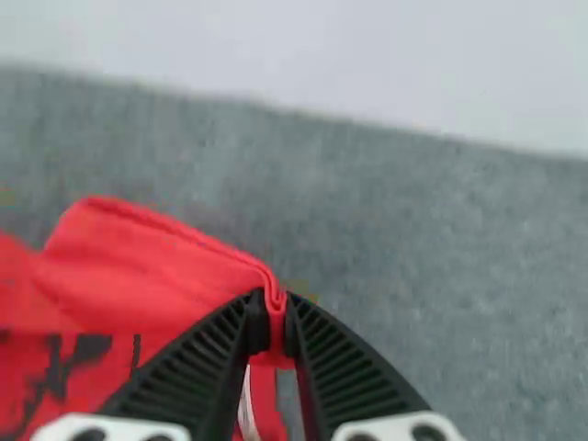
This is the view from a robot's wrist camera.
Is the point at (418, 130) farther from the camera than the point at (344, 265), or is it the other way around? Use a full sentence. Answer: Between the point at (418, 130) and the point at (344, 265), the one lying at greater depth is the point at (418, 130).
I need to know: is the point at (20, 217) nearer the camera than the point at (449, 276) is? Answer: Yep
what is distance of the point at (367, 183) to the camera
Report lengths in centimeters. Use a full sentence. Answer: The camera is separated from the point at (367, 183) by 36.3 cm.
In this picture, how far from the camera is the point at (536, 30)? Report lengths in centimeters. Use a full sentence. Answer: Looking through the camera, the point at (536, 30) is about 31.2 cm away.
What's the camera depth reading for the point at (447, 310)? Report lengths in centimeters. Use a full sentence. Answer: The distance between the lens and the point at (447, 310) is 34.4 cm.
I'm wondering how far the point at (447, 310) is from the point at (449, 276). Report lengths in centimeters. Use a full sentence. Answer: Taking depth into account, the point at (449, 276) and the point at (447, 310) are 2.9 cm apart.
